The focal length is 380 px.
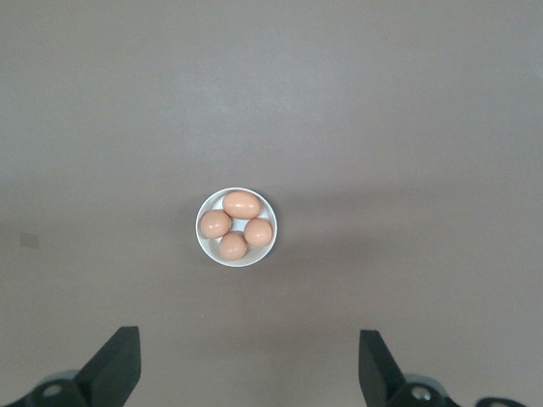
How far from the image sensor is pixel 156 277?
613mm

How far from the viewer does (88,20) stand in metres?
0.55

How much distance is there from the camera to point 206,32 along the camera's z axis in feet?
1.80

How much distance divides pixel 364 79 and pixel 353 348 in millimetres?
437

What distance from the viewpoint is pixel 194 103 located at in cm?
56.7

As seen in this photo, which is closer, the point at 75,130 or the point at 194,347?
the point at 75,130

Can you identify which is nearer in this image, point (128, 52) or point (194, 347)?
point (128, 52)

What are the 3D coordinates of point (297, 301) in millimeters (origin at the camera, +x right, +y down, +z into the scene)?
(42, 161, 617)

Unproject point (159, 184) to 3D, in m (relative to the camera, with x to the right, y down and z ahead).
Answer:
(-0.174, -0.030, 0.588)

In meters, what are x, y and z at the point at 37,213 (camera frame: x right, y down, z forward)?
(-0.373, 0.015, 0.598)

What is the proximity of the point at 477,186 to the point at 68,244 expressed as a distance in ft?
2.17

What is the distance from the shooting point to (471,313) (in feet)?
2.02

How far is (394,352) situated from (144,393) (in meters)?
0.44

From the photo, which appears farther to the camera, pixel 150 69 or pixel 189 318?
pixel 189 318

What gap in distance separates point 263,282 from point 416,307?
0.849 feet

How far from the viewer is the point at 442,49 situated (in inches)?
21.63

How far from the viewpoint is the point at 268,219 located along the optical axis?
574mm

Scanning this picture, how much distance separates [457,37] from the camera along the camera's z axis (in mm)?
546

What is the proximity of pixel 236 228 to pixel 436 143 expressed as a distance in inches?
13.26

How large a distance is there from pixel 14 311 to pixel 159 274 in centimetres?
25.4

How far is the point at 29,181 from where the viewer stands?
58.9 centimetres
